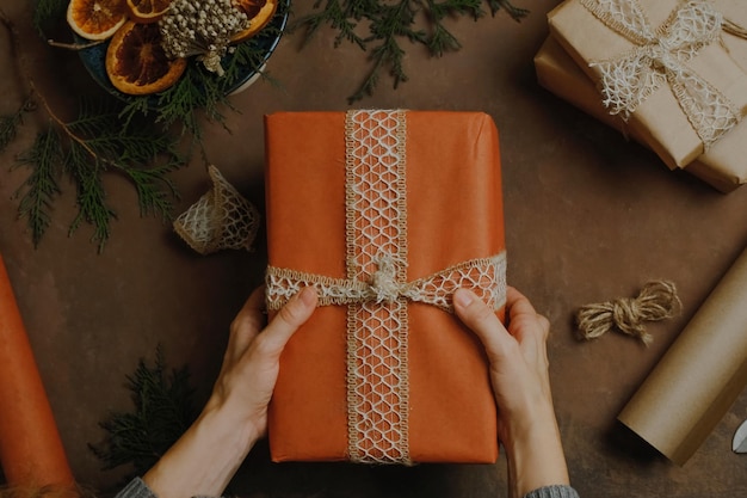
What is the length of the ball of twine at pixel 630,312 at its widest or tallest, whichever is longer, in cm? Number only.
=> 9.1
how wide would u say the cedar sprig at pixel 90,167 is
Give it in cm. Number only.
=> 13.3
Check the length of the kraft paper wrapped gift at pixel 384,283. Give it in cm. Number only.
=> 26.8
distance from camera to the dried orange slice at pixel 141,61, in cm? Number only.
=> 107.3
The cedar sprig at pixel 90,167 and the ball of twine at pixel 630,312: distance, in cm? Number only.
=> 50.8
